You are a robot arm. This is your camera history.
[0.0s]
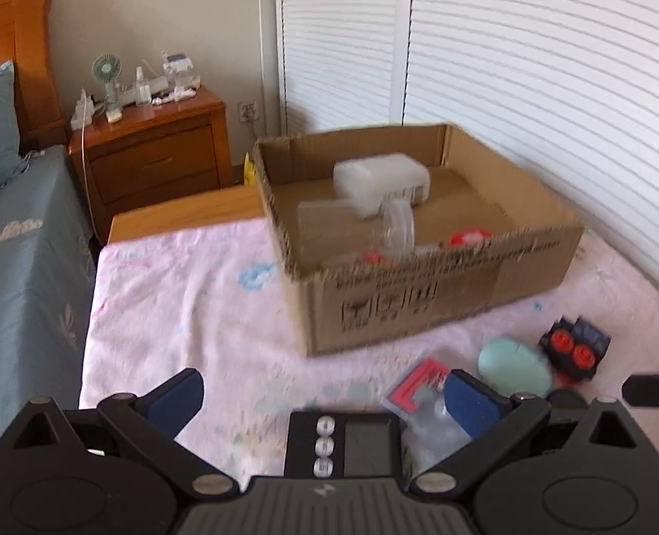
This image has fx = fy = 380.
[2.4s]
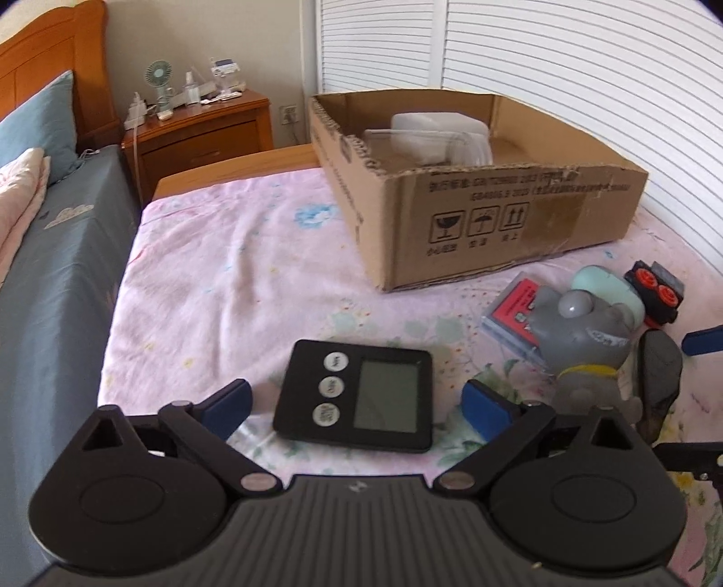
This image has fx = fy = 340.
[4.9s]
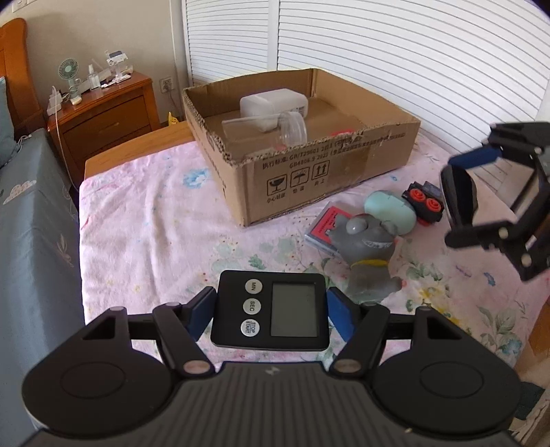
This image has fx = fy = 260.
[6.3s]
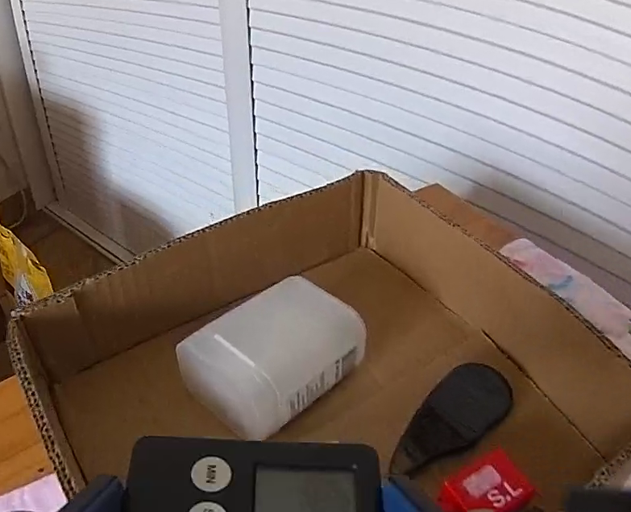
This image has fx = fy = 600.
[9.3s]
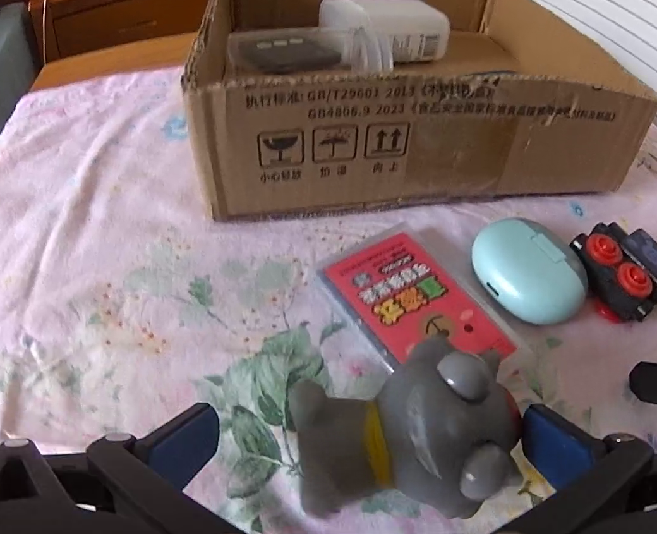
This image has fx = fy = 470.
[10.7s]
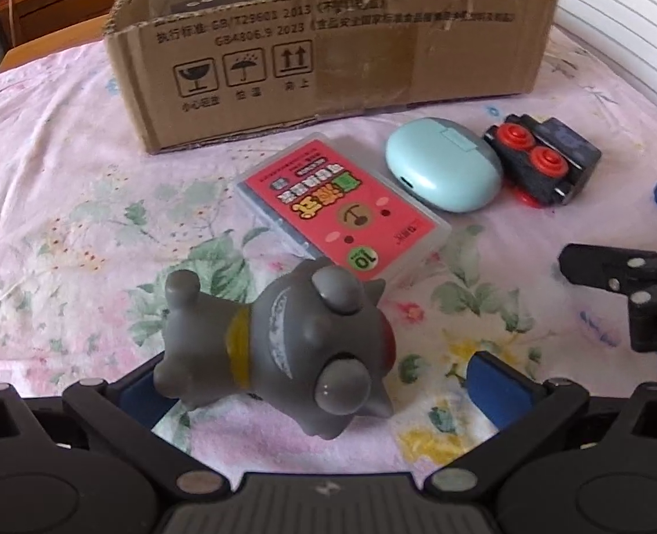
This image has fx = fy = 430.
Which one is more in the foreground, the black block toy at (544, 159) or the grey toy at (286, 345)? The grey toy.
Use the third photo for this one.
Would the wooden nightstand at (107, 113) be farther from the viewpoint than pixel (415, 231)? Yes.
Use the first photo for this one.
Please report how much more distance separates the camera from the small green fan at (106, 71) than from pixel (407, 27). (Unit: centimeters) 23.2 cm.
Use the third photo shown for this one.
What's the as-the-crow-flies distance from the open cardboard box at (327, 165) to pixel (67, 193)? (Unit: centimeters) 94.6 cm.
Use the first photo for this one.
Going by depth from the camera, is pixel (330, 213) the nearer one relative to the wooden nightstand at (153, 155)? Yes.
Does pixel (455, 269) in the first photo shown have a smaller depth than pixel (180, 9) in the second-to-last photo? Yes.
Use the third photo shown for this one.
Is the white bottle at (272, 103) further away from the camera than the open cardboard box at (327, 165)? Yes.
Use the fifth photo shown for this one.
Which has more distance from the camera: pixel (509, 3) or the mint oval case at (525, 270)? Pixel (509, 3).
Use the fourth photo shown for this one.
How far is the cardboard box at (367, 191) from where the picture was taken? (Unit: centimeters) 40.9 cm.
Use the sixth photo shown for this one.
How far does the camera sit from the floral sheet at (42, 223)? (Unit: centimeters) 19.0 cm.
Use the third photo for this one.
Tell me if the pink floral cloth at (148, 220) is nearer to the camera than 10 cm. No.
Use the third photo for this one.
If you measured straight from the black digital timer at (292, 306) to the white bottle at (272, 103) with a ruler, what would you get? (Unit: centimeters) 28.0 cm.
